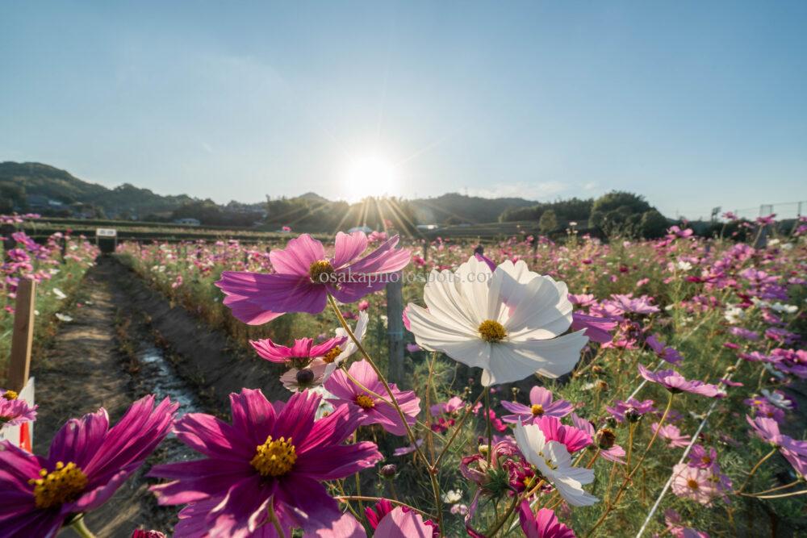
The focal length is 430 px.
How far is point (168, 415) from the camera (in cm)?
16.3
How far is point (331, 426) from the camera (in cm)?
17.2
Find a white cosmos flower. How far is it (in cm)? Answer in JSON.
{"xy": [499, 322], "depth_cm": 19.6}
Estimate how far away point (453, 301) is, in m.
0.201
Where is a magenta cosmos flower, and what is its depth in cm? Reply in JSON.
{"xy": [311, 277], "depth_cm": 20.3}
